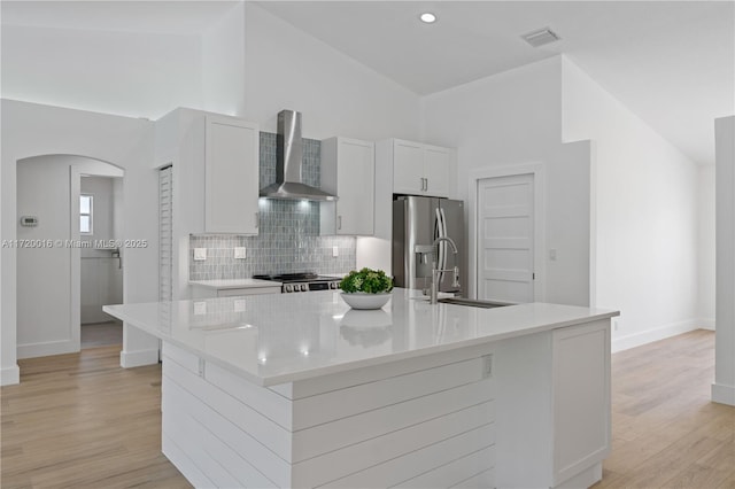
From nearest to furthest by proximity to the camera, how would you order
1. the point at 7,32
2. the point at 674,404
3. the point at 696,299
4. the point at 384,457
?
the point at 384,457, the point at 674,404, the point at 7,32, the point at 696,299

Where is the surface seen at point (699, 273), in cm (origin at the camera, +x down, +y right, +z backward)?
(45, 509, -786)

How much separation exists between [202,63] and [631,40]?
4.41 metres

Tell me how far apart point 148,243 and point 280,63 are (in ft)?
7.63

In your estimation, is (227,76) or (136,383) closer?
(136,383)

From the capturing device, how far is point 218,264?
5027 mm

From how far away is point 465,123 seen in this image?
6.16m

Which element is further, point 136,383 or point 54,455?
point 136,383

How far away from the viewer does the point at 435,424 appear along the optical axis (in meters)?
2.23

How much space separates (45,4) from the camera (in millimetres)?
4398

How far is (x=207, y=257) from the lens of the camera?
496 centimetres

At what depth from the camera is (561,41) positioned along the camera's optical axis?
192 inches

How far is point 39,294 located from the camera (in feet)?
18.4

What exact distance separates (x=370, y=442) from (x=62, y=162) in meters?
5.41

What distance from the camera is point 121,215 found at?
7.64 m

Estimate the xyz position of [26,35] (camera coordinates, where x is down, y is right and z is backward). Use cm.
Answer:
(-199, -324, -488)

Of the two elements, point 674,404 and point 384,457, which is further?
point 674,404

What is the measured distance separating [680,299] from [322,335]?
279 inches

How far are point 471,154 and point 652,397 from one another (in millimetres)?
3194

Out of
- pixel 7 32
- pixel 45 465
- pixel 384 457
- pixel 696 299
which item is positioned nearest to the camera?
pixel 384 457

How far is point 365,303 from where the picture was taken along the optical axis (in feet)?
8.74

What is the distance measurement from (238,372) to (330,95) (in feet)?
15.9

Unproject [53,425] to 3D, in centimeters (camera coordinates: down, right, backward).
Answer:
(123, -214, -350)
